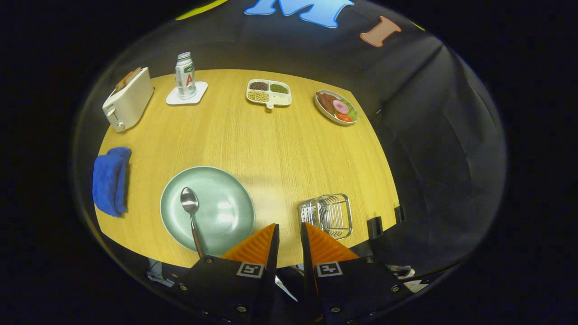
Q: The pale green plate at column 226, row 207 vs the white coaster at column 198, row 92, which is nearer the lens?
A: The pale green plate
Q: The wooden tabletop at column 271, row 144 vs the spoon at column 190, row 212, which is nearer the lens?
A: The spoon
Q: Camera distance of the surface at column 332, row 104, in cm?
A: 54.4 centimeters
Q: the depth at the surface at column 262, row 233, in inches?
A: 4.7 inches
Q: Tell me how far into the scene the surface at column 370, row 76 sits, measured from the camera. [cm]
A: 57.8 centimeters
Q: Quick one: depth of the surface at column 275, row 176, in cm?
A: 34.9 centimeters
